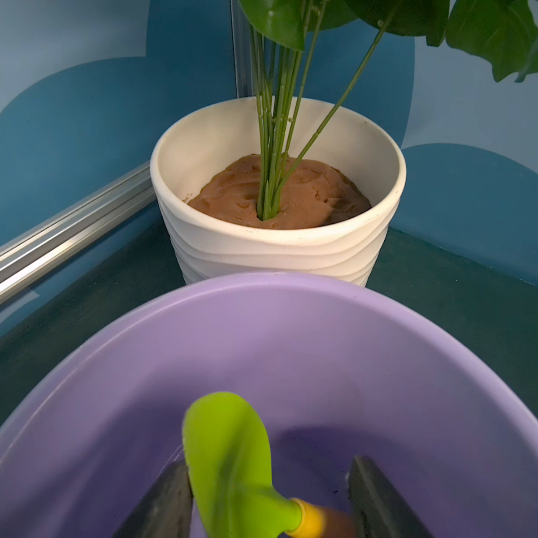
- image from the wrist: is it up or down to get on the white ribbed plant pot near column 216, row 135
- Move up in the image.
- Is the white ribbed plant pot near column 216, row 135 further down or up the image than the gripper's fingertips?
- The white ribbed plant pot near column 216, row 135 is further up in the image.
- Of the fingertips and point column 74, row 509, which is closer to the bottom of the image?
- Point column 74, row 509 is nearer the bottom of the image than the fingertips.
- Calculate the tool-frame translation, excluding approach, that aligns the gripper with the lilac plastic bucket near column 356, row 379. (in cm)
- Move 4.9 centimeters to the right and 3.2 centimeters down.
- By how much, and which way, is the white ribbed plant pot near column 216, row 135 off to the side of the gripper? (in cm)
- Close to 5.3 centimeters to the left.
